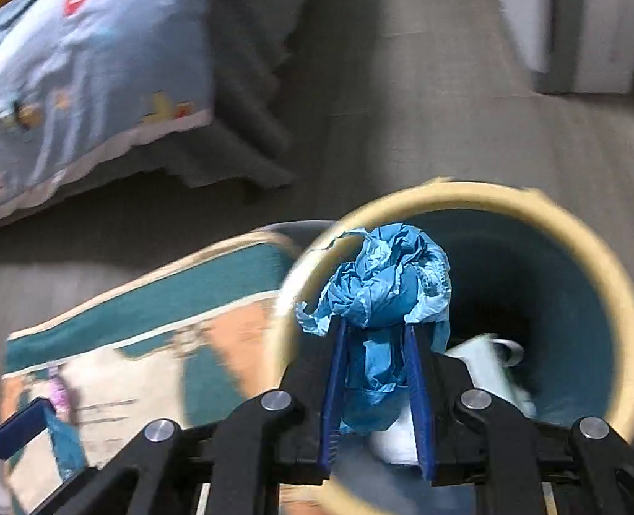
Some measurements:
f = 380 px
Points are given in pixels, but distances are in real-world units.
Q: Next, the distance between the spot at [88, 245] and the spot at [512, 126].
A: 1019 millimetres
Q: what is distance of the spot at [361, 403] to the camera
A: 109 millimetres
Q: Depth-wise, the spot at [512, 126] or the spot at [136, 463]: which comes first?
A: the spot at [136, 463]
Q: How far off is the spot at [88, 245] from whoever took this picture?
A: 872 millimetres
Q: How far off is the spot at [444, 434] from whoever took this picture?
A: 68 millimetres
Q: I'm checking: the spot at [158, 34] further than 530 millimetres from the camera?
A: no
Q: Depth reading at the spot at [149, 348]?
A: 349 millimetres
